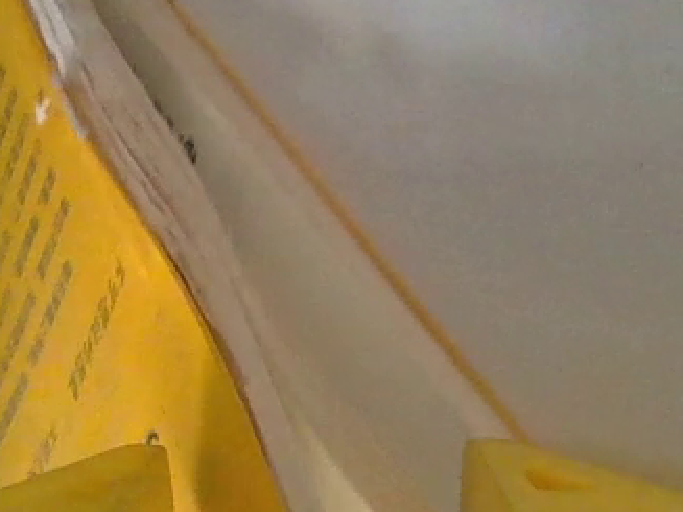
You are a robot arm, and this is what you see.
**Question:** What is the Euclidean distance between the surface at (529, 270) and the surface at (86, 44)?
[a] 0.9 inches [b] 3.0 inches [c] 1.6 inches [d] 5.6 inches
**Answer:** [b] 3.0 inches

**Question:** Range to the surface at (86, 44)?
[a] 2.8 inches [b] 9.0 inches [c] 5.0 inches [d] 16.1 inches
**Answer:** [c] 5.0 inches

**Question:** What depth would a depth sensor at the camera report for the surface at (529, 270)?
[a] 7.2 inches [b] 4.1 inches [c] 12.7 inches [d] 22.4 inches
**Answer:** [b] 4.1 inches

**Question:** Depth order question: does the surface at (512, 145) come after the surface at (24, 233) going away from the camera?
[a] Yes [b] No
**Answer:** [b] No

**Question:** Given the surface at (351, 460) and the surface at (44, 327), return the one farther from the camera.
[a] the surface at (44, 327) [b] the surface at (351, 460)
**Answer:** [a] the surface at (44, 327)

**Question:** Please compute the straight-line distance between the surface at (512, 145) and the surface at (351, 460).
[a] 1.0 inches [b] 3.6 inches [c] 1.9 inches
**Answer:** [c] 1.9 inches

